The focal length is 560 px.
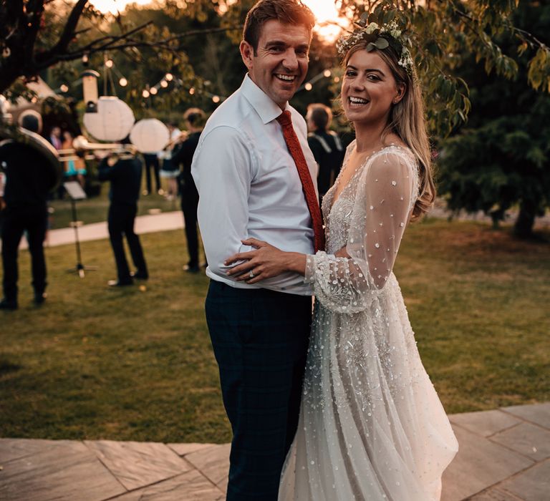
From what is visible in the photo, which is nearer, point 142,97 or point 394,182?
point 394,182

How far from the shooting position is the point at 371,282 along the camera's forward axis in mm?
2076

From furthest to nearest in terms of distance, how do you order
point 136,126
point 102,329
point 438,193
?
point 438,193 → point 136,126 → point 102,329

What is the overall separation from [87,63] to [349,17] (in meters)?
2.40

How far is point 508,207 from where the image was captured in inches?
354

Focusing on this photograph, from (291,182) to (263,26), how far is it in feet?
1.87

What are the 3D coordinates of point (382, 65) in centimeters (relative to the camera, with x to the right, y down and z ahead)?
(40, -69, 210)

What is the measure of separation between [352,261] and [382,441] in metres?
0.74

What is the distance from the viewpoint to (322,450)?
230 cm

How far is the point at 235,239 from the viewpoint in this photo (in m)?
1.94

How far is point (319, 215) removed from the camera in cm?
221

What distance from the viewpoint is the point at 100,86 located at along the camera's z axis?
32844 mm

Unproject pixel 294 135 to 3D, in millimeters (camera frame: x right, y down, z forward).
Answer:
(77, -448, 2193)

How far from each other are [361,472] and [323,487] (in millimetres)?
187

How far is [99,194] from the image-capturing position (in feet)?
56.5

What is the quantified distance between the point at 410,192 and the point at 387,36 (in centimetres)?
60

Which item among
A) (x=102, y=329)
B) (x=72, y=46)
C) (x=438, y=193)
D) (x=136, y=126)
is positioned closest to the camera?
(x=72, y=46)

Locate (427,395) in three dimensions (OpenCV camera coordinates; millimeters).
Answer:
(665, 631, 2449)

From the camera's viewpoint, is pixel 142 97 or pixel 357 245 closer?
pixel 357 245

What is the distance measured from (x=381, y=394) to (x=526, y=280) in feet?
19.0

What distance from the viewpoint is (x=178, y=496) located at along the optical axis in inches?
113

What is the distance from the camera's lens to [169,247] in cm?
981

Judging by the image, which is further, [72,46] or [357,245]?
[72,46]
